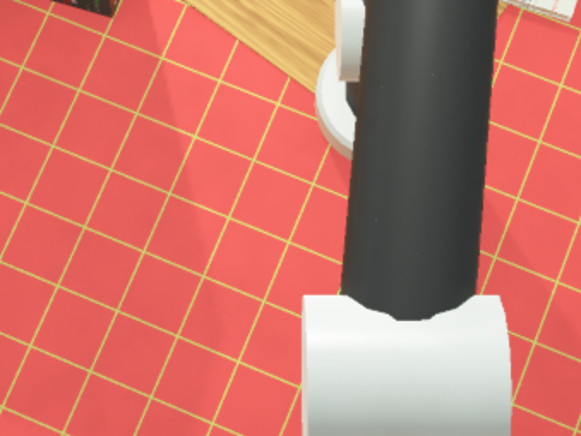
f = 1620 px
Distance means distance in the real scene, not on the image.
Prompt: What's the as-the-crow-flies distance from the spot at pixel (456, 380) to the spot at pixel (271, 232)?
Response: 55.9cm

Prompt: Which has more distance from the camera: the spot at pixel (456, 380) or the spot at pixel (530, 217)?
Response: the spot at pixel (530, 217)

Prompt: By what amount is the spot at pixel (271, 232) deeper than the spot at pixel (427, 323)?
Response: 53.8cm

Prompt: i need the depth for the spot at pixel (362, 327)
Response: 69.2cm

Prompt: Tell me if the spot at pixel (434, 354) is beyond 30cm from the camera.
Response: yes

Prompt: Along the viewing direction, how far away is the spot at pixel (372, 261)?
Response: 70.4cm

